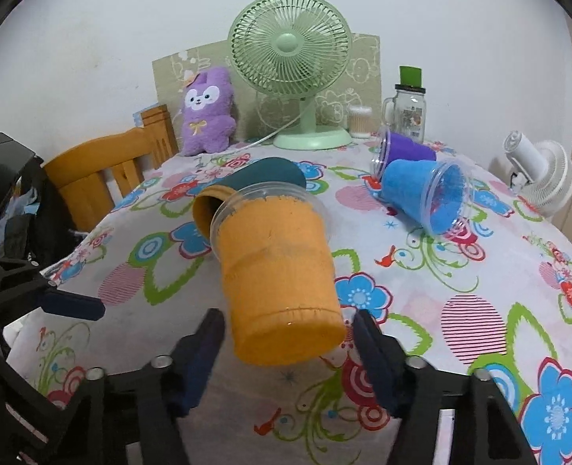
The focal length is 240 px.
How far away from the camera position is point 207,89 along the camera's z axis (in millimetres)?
475

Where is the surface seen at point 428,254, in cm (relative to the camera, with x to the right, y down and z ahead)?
(12.2, 1.6, 18.2)

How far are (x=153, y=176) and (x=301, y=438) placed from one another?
1.675 feet

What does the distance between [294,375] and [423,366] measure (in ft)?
0.238

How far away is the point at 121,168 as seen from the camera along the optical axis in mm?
597

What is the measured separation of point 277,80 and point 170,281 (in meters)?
0.363

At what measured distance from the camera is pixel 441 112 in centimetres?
53.9

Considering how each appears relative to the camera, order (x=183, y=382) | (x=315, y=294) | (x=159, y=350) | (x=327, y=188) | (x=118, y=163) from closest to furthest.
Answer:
(x=183, y=382) → (x=315, y=294) → (x=159, y=350) → (x=327, y=188) → (x=118, y=163)

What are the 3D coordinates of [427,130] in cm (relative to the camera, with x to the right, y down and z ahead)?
(40.4, -30.3, 57.5)

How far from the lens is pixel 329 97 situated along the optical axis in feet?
1.807

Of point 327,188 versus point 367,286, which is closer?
point 367,286

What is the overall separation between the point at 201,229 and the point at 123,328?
112 millimetres

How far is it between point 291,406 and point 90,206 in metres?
0.916

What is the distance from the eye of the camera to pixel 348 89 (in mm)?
535

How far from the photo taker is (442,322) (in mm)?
126

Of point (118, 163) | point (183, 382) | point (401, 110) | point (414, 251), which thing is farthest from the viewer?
point (118, 163)

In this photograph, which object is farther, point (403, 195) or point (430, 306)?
point (403, 195)

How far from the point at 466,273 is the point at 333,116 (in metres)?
0.538

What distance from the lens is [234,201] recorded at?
132mm

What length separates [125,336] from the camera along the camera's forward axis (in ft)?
0.454

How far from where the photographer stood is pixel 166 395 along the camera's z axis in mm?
58

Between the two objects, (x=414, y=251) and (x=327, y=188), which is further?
(x=327, y=188)

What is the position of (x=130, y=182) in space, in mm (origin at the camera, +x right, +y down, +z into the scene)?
(-475, -162, 625)
